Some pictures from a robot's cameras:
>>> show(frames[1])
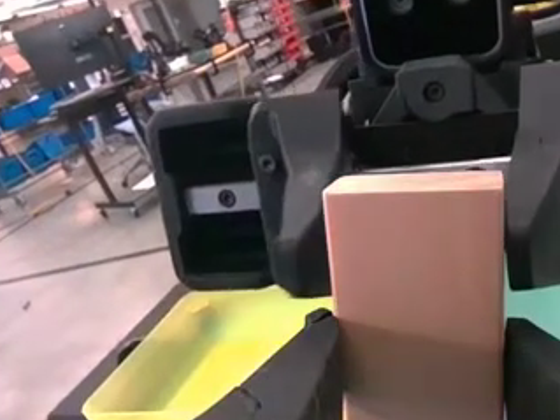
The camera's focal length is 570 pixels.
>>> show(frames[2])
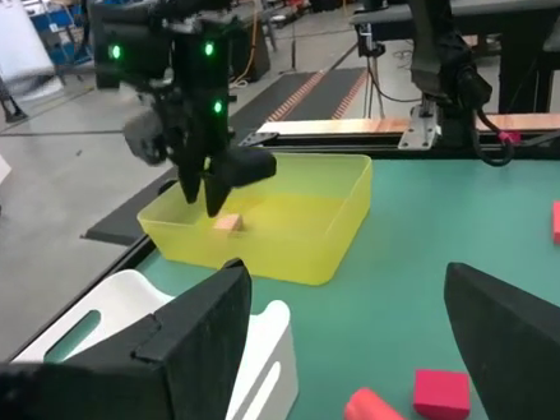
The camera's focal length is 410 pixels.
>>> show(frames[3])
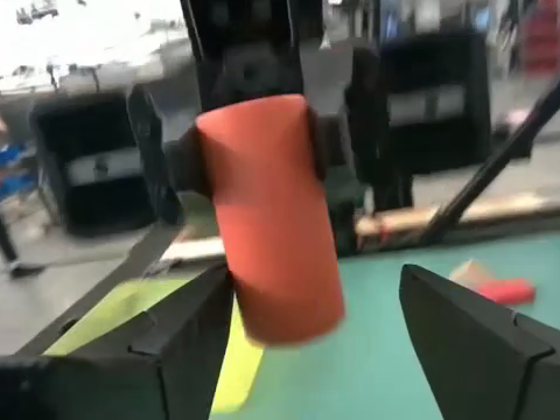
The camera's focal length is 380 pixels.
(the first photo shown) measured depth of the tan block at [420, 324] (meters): 0.10
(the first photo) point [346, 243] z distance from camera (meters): 0.10
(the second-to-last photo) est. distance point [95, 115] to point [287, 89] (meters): 2.18
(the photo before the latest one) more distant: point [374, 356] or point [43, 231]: point [43, 231]
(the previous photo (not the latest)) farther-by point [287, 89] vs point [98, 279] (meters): 3.28
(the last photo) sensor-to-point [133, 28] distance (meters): 4.78
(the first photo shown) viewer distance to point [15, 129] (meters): 5.60
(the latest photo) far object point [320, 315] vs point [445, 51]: point [445, 51]
